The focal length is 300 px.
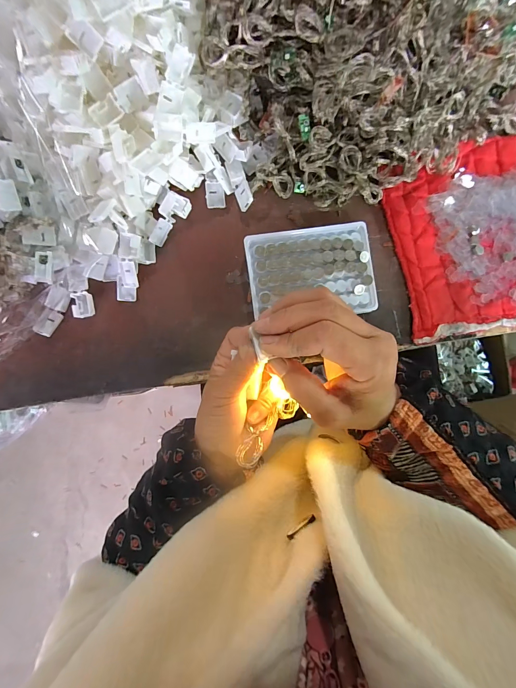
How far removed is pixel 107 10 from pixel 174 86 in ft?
0.207

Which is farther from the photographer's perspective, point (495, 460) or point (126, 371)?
point (126, 371)

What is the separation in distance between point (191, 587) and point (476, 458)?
0.225 meters

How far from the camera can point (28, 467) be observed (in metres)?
1.053

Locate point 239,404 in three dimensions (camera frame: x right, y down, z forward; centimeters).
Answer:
(-1.4, 4.7, 23.5)

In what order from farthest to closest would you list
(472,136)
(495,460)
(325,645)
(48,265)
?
(472,136) → (48,265) → (495,460) → (325,645)

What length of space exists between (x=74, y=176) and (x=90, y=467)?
1.076 m

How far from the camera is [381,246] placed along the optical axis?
0.344m

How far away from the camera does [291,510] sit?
0.804 feet

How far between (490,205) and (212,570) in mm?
438

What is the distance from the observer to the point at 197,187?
33.0cm

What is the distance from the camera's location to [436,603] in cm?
16.9

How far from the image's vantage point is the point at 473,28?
24.3cm

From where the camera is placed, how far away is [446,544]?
199mm

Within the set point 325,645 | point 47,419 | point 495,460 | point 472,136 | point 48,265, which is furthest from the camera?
point 47,419

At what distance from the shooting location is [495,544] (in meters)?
0.190

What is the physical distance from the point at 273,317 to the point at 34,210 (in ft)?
0.883

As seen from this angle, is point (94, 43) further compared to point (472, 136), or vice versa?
point (472, 136)

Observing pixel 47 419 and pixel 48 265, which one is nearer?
pixel 48 265

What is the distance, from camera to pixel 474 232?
33.4 centimetres

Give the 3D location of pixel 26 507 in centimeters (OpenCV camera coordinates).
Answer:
(-81.4, 57.5, 106.5)

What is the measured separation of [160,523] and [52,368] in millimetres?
201

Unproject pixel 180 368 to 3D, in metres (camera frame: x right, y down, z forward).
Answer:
(-0.085, 0.027, 0.334)
